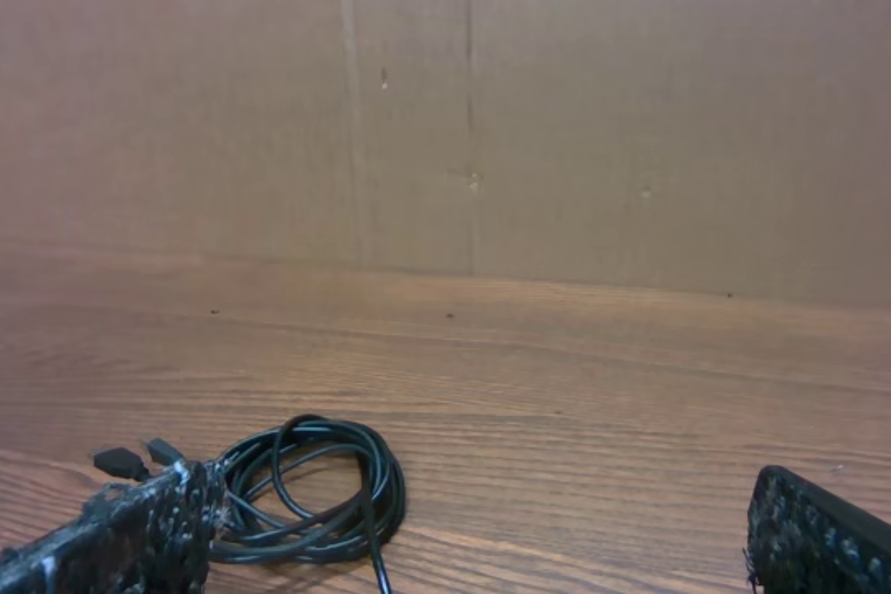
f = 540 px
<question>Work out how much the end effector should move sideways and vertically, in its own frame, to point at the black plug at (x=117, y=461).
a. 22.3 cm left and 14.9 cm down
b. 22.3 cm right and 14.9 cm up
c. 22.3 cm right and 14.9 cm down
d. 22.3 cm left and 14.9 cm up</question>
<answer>a</answer>
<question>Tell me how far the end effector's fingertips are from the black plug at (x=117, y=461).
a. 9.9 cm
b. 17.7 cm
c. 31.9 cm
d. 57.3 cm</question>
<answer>c</answer>
